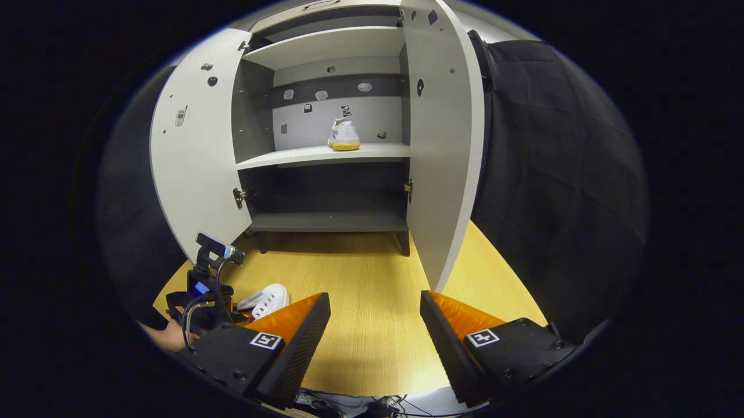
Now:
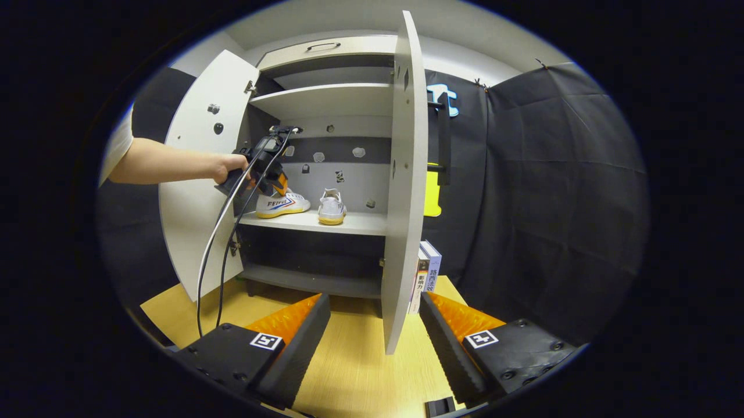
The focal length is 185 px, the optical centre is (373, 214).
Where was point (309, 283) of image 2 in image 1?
[326, 223]
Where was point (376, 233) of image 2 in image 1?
[400, 154]
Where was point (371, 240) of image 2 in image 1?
[385, 175]
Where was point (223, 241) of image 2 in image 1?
[227, 194]
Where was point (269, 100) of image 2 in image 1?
[264, 51]
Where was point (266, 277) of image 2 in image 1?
[278, 225]
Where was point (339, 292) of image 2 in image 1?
[360, 228]
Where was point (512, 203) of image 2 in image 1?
[522, 143]
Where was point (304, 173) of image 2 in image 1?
[307, 112]
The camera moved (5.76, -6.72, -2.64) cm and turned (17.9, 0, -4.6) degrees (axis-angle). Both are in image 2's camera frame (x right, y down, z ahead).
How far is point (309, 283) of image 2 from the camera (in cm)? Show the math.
In image 1: (326, 223)
Lens distortion: too large to triangulate
Depth: about 48.5 cm
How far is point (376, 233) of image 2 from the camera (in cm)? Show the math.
In image 1: (400, 154)
Lens distortion: too large to triangulate
Depth: about 44.1 cm
